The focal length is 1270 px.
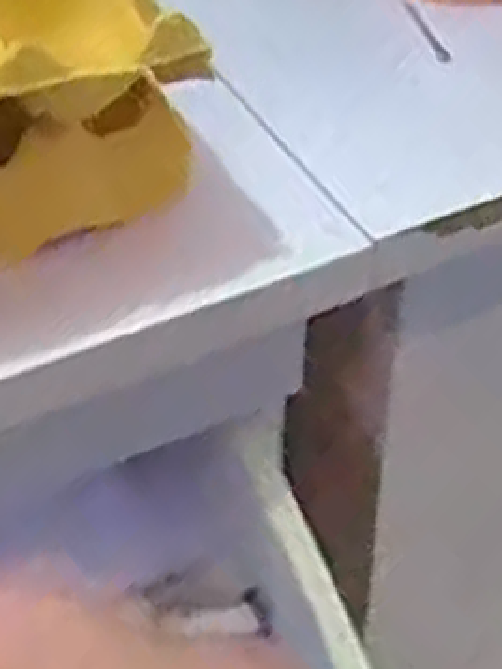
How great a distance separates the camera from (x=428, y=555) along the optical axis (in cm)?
84.5

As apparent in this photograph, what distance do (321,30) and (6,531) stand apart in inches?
12.12

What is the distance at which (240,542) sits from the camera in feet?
1.70

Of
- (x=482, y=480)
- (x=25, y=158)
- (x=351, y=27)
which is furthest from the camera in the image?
(x=482, y=480)

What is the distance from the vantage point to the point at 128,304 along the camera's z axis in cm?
48.7

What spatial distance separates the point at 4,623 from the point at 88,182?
255 millimetres

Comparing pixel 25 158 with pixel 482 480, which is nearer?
pixel 25 158

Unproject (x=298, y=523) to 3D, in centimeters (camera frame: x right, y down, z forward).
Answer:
(1.9, 7.4, 51.7)

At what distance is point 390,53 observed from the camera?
64.8 cm

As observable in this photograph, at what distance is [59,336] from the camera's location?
0.48 m

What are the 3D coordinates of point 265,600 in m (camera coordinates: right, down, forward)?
(0.006, 0.104, 0.520)

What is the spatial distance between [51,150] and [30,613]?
0.25 meters

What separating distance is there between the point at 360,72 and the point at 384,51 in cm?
2.1

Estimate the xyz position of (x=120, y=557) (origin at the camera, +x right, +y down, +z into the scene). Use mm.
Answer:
(-52, 88, 524)

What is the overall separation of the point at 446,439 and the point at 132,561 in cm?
35.4

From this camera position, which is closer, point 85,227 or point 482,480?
point 85,227

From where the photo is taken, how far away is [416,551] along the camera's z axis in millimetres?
848

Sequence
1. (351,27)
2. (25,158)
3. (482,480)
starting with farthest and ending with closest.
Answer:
(482,480) > (351,27) > (25,158)

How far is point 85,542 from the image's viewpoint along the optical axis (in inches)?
20.57

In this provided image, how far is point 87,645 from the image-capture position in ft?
0.75

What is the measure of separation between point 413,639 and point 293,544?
38.3 centimetres

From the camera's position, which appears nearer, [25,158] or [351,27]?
[25,158]

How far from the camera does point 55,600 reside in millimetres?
237
